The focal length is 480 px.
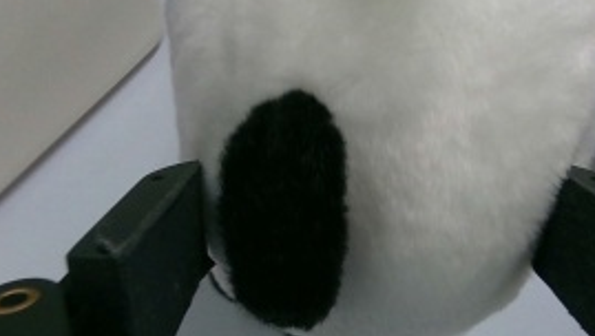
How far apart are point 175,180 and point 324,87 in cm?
3.4

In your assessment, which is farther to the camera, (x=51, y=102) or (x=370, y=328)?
(x=51, y=102)

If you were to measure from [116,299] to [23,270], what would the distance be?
22.9cm

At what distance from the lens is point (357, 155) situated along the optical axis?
7.8 cm

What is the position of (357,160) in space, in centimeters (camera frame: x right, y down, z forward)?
(1.0, -0.1, 7.8)

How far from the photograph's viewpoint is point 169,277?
83mm

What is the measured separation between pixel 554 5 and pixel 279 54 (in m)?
0.053

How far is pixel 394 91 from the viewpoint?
92mm

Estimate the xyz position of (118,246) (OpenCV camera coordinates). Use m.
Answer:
(-0.025, 0.011, 0.069)

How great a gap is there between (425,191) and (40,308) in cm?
5.7

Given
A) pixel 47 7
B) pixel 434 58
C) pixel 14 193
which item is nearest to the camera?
pixel 434 58

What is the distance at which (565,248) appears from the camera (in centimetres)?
8.7

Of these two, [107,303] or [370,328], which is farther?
[370,328]

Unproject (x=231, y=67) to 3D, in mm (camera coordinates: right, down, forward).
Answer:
(-15, -22, 108)

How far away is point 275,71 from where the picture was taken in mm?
102

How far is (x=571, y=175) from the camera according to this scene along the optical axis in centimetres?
8.5

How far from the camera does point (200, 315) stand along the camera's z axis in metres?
0.246

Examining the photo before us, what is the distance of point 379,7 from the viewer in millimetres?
84

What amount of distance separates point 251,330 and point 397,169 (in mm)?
187

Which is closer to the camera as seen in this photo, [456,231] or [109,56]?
[456,231]

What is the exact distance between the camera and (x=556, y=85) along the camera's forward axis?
0.077 meters

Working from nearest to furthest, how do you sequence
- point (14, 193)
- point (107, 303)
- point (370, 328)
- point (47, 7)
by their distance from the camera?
point (107, 303), point (370, 328), point (47, 7), point (14, 193)

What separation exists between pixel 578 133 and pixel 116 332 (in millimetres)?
83
